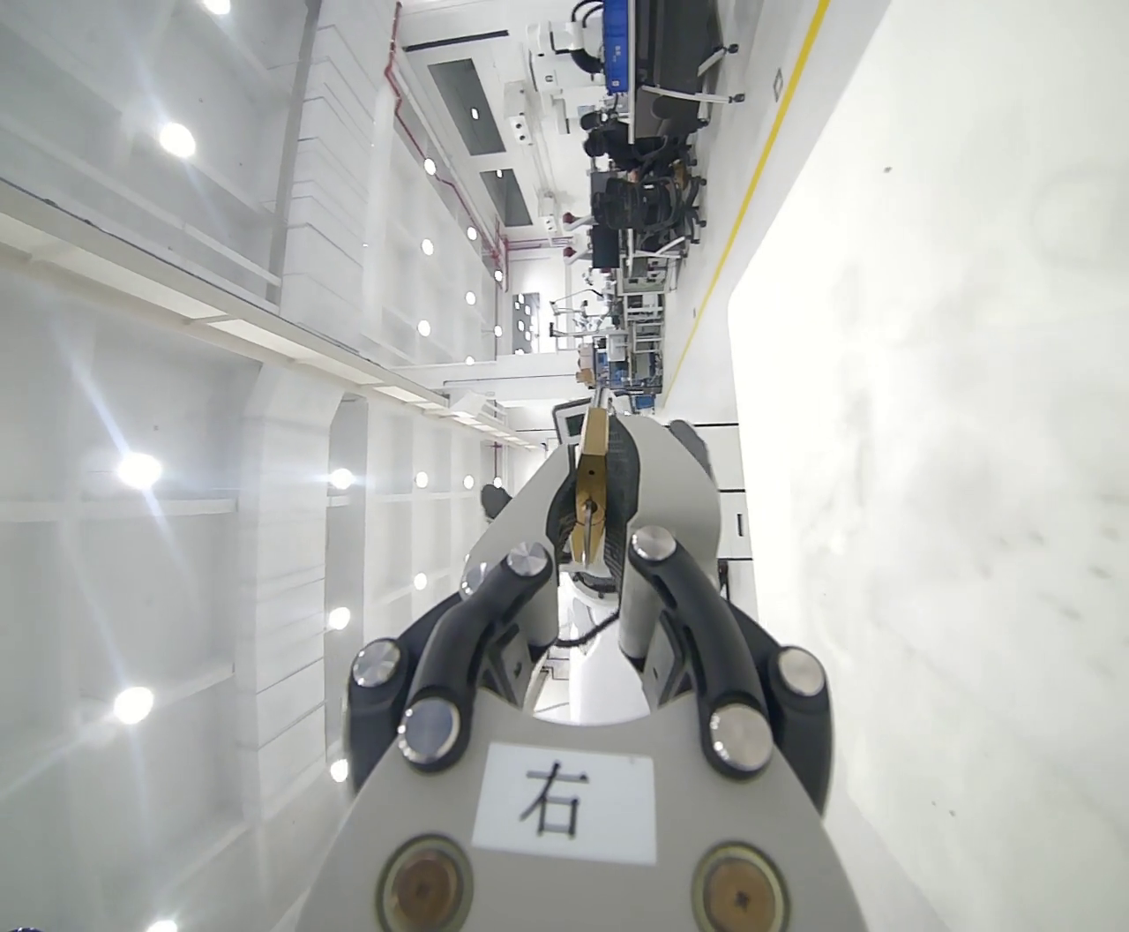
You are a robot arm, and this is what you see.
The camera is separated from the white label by 60 mm.
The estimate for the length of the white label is 26 mm.
